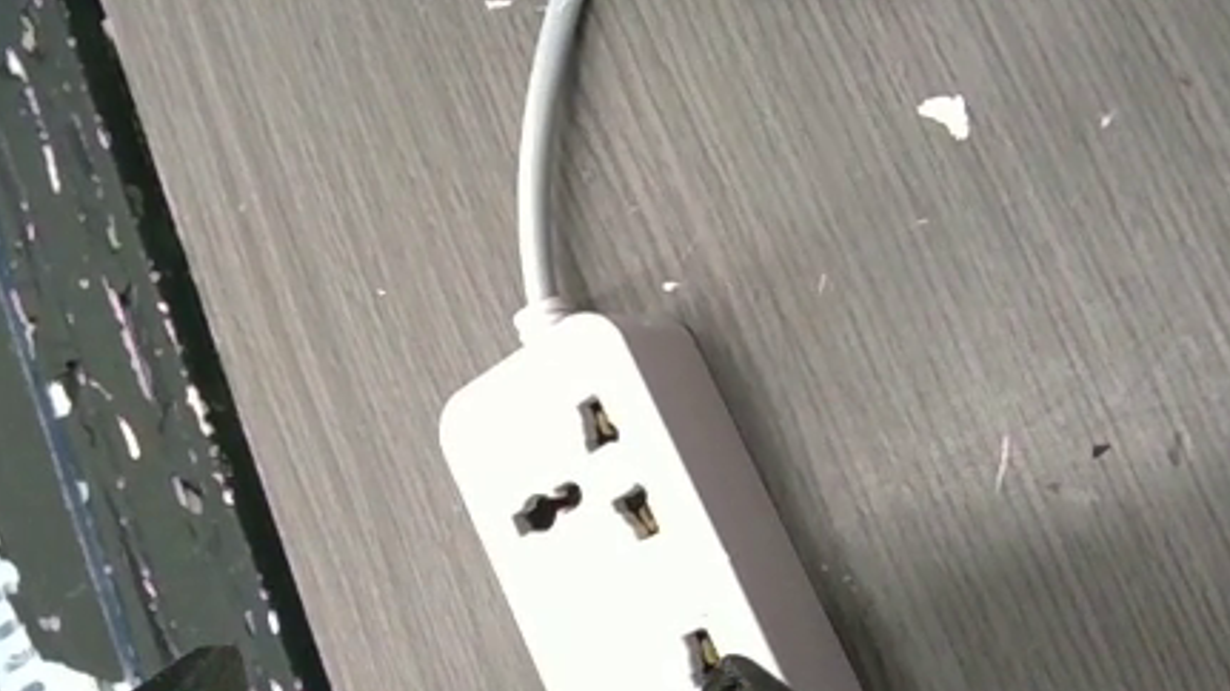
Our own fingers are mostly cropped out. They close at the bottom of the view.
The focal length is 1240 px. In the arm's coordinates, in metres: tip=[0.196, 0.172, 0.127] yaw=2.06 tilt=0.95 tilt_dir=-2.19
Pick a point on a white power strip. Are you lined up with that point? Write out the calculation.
White power strip: pixel (632, 532)
Going straight down, the gripper lands at: (734, 606)
Error right in the picture ≈ -0.021 m
Error up in the picture ≈ 0.014 m
Picture right, in the arm's axes = (cos(yaw), sin(yaw)) = (cos(2.06), sin(2.06)) = (-0.470, 0.883)
Picture up, in the arm's axes = (-sin(yaw), cos(yaw)) = (-0.883, -0.470)
Move = error right × picture right + error up × picture up = -0.021 × (-0.470, 0.883) + 0.014 × (-0.883, -0.470) = (-0.002, -0.025) m
Target = tip + move = (0.196, 0.172) + (-0.002, -0.025) = (0.194, 0.147) m
Distance to move = √((-0.002)² + (-0.025)²) = 0.025 m
Lined up (within 0.02 m)? 0.025 ≥ 0.02, so no
